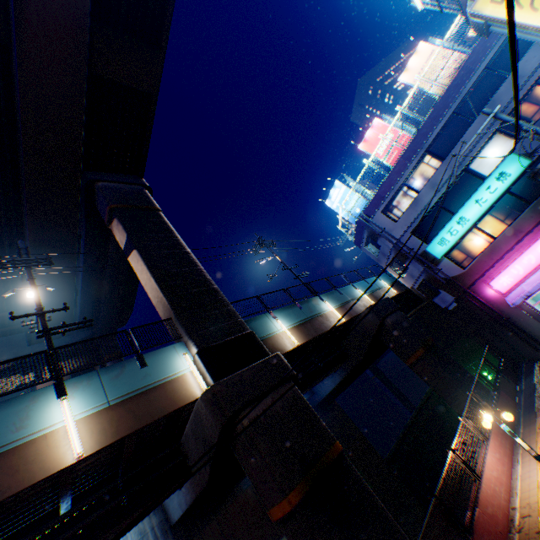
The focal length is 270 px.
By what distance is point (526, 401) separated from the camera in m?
14.4

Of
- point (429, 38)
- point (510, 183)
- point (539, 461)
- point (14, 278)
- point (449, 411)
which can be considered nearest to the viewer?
point (539, 461)

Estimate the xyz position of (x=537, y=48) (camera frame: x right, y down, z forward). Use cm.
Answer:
(1569, -1301, 1586)

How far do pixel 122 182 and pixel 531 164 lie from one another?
26392mm

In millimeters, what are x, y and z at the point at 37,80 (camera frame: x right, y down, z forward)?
(-10903, -8885, 12664)

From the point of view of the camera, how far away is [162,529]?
13477 millimetres

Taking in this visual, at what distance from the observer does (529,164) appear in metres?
16.5

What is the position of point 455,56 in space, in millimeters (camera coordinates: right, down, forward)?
(13644, -15757, 19891)

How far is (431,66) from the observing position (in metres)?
21.0

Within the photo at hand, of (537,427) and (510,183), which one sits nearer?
(537,427)

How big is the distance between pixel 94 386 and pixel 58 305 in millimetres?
16376

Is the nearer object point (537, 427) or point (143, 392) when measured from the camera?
point (143, 392)

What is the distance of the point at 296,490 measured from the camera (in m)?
8.53

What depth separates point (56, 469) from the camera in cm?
721

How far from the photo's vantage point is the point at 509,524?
886cm

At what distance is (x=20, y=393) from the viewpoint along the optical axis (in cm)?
2702

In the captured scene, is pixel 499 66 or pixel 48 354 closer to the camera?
pixel 48 354

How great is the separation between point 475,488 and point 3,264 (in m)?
20.3

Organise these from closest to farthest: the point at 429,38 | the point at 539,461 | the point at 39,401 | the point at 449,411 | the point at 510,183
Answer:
the point at 39,401
the point at 539,461
the point at 510,183
the point at 429,38
the point at 449,411

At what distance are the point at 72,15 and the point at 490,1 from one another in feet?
53.0

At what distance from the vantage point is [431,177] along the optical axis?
798 inches

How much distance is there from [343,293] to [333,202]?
1092 centimetres

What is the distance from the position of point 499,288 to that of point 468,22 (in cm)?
1578
